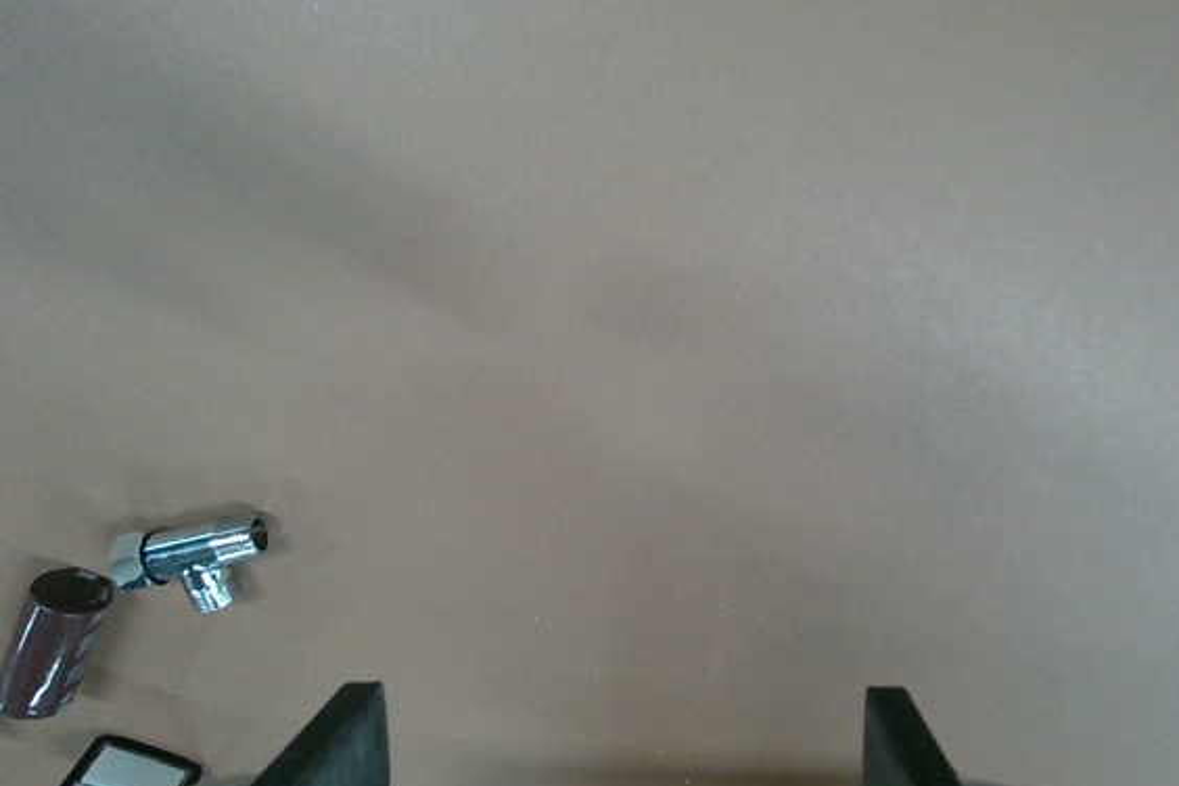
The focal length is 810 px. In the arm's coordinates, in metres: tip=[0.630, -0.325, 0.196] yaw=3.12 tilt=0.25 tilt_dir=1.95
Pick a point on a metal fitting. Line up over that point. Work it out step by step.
Metal fitting: at (193, 552)
Spot straight below the gripper: (603, 424)
Error right in the picture ≈ -0.174 m
Error up in the picture ≈ -0.043 m
Picture right, in the arm's axes = (cos(yaw), sin(yaw)) = (cos(3.12), sin(3.12)) = (-1.000, 0.022)
Picture up, in the arm's axes = (-sin(yaw), cos(yaw)) = (-0.022, -1.000)
Move = error right × picture right + error up × picture up = -0.174 × (-1.000, 0.022) + (-0.043) × (-0.022, -1.000) = (0.175, 0.039) m
Goal = tip + move = (0.630, -0.325) + (0.175, 0.039) = (0.805, -0.286) m
Distance to move = √(0.175² + 0.039²) = 0.179 m
Lined up before moving (within 0.02 m)? 0.179 ≥ 0.02, so no
